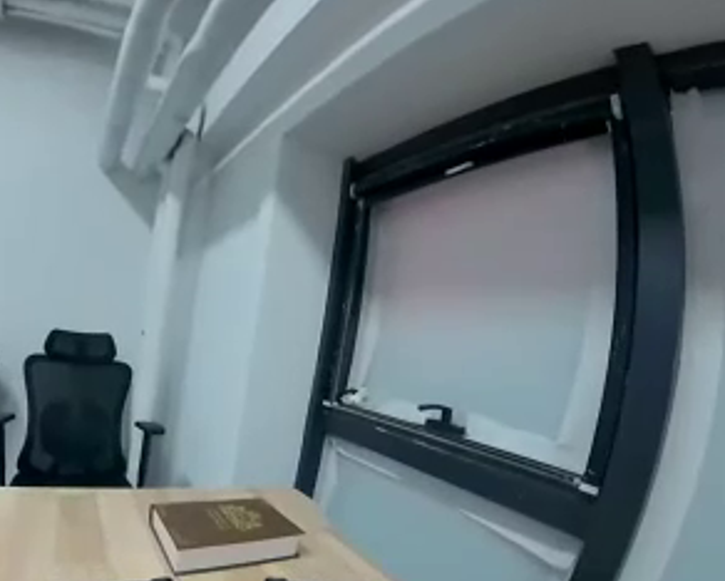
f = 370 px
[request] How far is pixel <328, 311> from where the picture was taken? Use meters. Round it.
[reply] 1.24 m
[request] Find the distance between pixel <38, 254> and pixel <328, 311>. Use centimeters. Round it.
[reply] 142 cm
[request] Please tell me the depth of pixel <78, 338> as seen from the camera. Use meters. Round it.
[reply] 1.33 m
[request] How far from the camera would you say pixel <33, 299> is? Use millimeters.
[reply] 1326 mm
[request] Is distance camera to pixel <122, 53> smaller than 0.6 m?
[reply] no
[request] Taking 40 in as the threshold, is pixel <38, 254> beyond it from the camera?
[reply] yes
